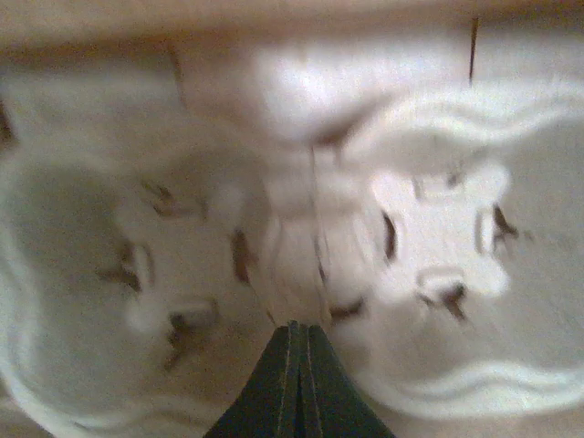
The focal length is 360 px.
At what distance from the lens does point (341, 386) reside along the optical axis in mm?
61

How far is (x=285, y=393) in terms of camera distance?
2.36 inches

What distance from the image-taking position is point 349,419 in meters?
0.052

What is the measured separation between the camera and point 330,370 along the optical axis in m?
0.067

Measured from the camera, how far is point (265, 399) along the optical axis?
5.8 cm

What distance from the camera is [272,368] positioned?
0.223ft

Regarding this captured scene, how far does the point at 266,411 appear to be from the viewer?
0.054 metres

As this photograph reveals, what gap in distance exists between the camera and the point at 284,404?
0.057m
